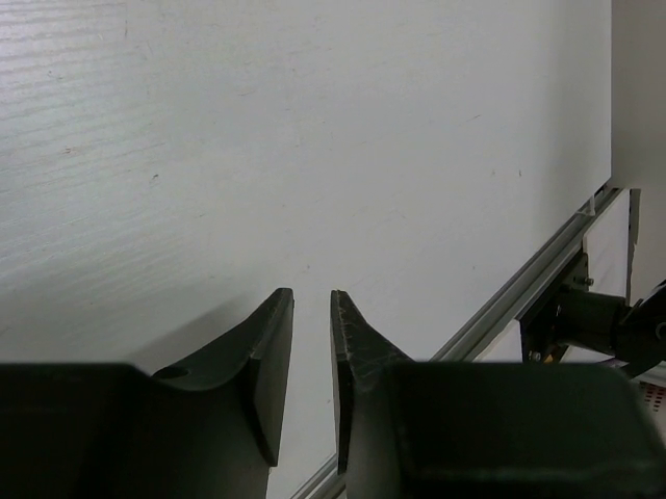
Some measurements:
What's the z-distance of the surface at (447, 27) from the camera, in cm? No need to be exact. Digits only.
27
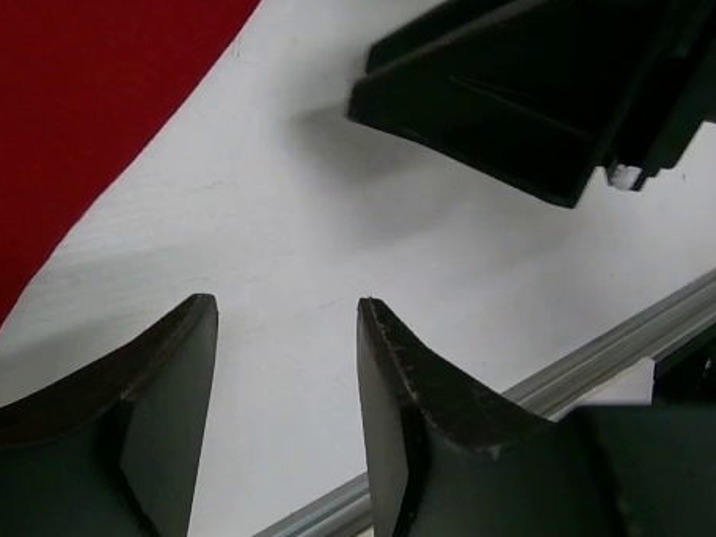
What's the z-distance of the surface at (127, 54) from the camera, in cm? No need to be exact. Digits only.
19
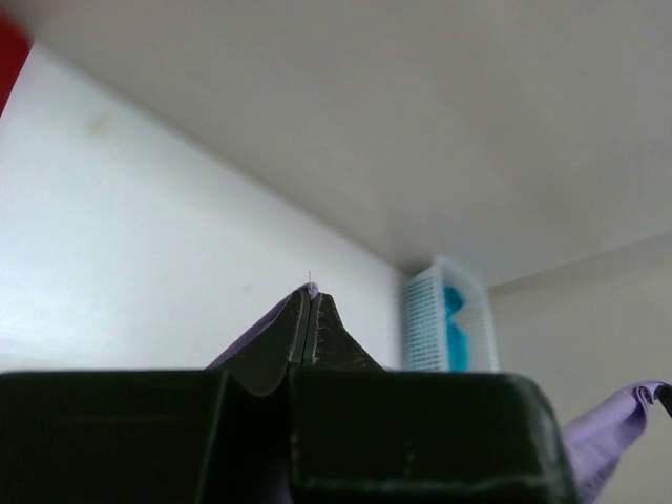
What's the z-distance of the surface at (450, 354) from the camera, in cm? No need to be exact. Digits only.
87
